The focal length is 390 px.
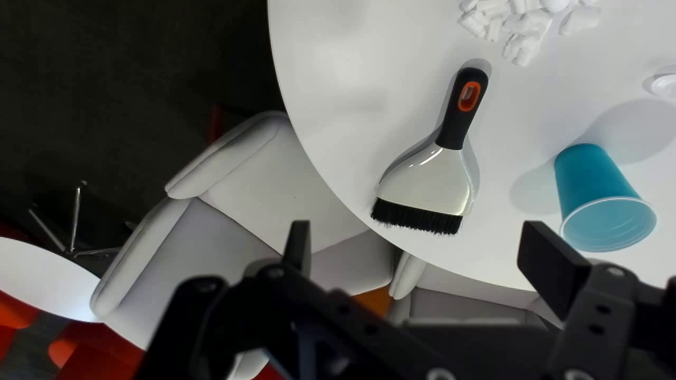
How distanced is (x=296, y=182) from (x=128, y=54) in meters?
0.864

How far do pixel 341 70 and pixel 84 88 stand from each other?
1.482m

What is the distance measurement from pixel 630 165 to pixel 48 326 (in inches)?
133.81

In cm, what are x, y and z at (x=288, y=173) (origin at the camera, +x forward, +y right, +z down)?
(104.4, -14.1, -4.8)

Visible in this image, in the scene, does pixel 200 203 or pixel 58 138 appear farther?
pixel 58 138

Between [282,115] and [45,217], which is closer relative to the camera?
[282,115]

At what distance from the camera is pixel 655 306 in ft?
0.361

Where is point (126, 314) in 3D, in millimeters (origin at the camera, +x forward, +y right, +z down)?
(1003, -555, 319)

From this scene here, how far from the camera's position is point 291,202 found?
1119mm

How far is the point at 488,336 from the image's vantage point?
0.091 meters

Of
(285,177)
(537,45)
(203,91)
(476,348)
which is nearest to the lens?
(476,348)

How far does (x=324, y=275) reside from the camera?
1169mm

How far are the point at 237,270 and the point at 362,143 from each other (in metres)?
0.802

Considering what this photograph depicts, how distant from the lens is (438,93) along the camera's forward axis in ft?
1.593

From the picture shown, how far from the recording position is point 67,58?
1.445m

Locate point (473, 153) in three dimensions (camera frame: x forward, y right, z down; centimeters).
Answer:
(54.3, 18.5, -5.4)

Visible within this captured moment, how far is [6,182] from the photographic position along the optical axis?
2.051 m

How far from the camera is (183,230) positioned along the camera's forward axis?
1.148m

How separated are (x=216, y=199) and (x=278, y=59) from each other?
780mm

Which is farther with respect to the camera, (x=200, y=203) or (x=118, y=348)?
(x=118, y=348)

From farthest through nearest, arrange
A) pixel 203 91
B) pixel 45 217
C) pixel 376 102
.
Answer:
pixel 45 217 > pixel 203 91 > pixel 376 102

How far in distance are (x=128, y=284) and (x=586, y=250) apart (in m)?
1.015

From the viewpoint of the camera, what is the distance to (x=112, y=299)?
3.211 ft
